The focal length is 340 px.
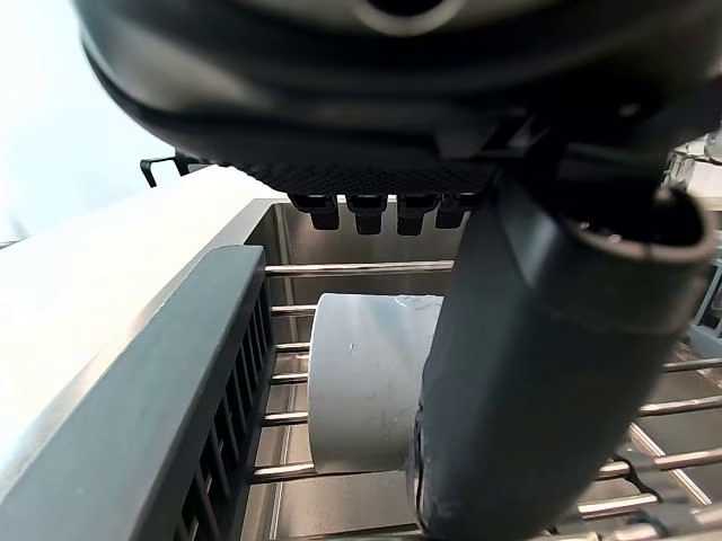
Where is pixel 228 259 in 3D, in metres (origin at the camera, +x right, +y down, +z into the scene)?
(-0.065, -0.010, 0.147)

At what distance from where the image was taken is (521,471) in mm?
63

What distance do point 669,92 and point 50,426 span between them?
0.516ft

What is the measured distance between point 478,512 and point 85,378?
125 mm

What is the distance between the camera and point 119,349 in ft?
0.376

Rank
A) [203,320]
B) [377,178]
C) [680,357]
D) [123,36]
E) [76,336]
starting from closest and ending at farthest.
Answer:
[123,36], [377,178], [203,320], [76,336], [680,357]

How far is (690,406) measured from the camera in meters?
0.191

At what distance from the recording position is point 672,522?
0.100m

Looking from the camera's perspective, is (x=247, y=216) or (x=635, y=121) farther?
(x=247, y=216)

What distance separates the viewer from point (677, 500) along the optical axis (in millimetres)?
134

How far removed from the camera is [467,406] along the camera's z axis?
6.7cm

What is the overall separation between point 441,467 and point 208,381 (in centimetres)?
6.1

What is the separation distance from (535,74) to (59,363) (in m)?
0.170

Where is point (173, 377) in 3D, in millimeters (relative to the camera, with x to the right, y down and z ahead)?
(-50, 23, 82)

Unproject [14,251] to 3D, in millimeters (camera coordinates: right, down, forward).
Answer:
(-269, -23, 242)

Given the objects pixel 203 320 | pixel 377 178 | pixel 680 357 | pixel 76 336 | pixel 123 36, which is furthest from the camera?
pixel 680 357

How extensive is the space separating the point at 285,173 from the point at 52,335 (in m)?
0.149

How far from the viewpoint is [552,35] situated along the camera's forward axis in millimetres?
40

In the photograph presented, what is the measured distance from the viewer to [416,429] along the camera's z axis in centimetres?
9.7

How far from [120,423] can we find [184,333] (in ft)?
0.109

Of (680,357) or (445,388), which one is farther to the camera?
(680,357)

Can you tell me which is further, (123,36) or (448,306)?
(448,306)

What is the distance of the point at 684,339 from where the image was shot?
0.907 ft
